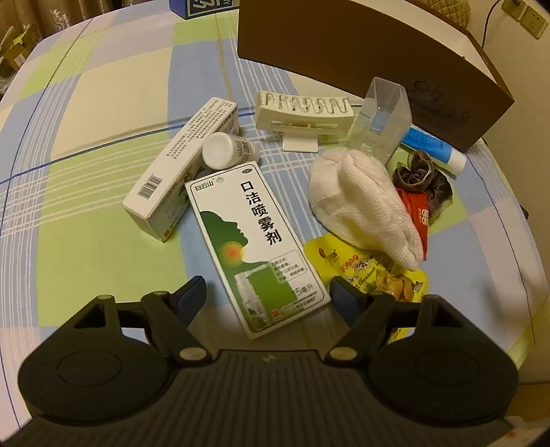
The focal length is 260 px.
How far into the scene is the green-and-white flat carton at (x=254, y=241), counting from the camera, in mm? 133 mm.
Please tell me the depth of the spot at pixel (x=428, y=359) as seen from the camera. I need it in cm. 5 cm.
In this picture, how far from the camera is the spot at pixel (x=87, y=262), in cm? 14 cm.
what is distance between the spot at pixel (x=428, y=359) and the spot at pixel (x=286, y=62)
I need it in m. 0.27 m.
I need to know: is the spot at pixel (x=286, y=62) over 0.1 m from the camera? Yes.
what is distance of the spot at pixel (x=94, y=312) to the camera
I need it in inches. 3 in.
